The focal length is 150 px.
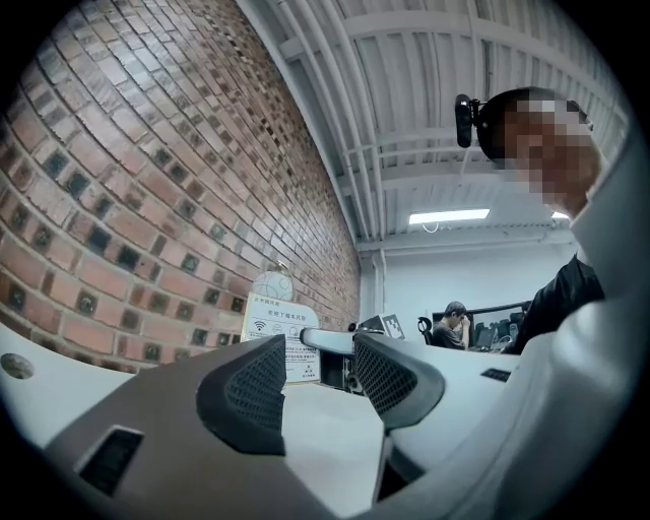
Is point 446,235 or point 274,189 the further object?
point 446,235

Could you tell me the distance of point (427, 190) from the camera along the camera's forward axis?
2042 mm

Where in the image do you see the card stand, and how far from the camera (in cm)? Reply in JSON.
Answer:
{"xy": [287, 316], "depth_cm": 21.2}

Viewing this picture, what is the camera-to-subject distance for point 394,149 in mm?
1599

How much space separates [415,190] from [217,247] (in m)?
2.678

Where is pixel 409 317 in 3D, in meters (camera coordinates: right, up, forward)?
(1.683, -1.164, 2.541)

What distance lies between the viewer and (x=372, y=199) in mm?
1981

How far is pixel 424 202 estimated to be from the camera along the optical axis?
7.433 feet

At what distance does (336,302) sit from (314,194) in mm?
1049

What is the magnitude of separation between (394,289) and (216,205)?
10.278 feet

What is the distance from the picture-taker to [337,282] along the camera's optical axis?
5.195ft

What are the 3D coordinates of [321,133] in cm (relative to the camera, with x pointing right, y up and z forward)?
(0.9, 148.7, 156.3)

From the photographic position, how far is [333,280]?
56.78 inches

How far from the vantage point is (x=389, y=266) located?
3.060 metres

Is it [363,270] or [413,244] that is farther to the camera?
[363,270]

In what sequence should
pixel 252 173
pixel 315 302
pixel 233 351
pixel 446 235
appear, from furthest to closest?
pixel 446 235 → pixel 315 302 → pixel 252 173 → pixel 233 351

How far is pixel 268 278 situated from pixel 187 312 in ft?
0.792

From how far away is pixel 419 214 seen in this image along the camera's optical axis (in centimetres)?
178.0
